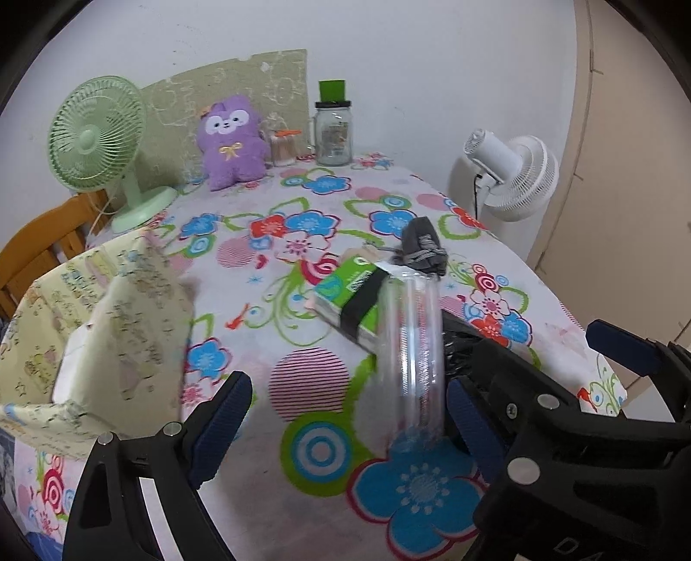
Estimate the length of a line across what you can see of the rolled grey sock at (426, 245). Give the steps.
Actual span ≈ 4.4 cm
Edges: (400, 237), (446, 252)
Span in pixels = √((446 - 400)² + (252 - 237)²) = 48 px
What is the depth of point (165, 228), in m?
0.356
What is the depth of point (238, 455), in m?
0.141
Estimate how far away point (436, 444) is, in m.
0.145
